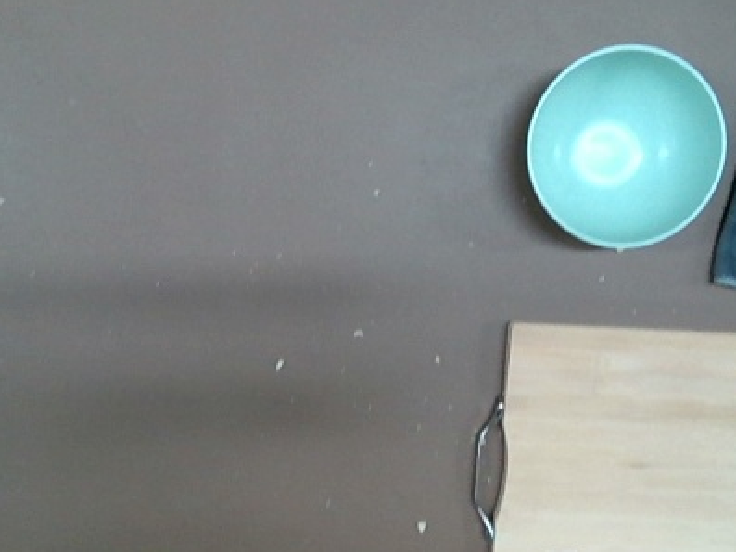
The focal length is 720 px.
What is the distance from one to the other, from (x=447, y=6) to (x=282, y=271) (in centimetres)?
22.9

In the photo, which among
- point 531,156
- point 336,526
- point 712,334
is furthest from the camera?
point 336,526

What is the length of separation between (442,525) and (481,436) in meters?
0.081

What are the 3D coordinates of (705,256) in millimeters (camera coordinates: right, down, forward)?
(255, -14, 535)

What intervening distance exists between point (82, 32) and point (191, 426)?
309mm

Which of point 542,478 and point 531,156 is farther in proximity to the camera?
point 542,478

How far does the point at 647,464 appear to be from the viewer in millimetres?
542

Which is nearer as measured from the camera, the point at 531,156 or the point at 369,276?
the point at 531,156

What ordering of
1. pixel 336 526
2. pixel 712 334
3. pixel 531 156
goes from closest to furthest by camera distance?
1. pixel 531 156
2. pixel 712 334
3. pixel 336 526

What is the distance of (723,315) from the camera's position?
0.538 metres

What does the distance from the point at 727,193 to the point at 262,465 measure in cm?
41.4

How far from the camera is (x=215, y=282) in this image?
55.3 cm

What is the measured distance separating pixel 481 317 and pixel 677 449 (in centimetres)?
18.2

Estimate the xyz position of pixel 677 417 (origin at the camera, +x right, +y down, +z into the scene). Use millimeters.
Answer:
(237, 109, 537)

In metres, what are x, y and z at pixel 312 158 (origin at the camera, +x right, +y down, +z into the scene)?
(-0.041, -0.087, 0.540)

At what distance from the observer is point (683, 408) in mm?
536

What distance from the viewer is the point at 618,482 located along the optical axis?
21.46 inches

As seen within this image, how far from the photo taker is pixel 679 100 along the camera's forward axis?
490 millimetres

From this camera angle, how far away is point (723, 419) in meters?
0.536

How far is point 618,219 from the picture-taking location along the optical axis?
0.510m

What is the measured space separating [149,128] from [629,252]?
14.65 inches

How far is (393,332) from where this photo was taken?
0.551m

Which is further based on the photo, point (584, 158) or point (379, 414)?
point (379, 414)
